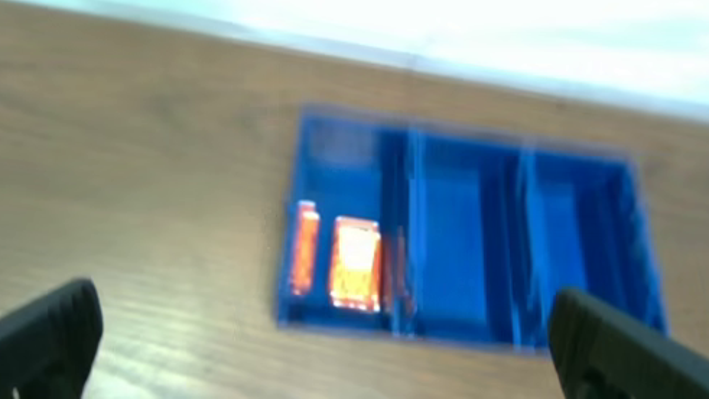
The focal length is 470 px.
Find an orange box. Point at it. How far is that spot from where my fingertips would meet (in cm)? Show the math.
Where the fingertips would meet: at (315, 313), depth ≈ 9.6 cm
Orange box: at (355, 249), depth ≈ 39.7 cm
Forward = object depth − fingertip depth = 39.7 − 9.6 = 30.1 cm
Right of the fingertips ≈ 3.5 cm
Down from the fingertips ≈ 5.7 cm
Distance = √(forward² + right² + down²) = √(30.1² + 3.5² + 5.7²) = 30.8 cm
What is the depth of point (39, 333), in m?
0.081
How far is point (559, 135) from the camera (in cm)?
52.4
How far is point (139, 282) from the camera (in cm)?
39.5
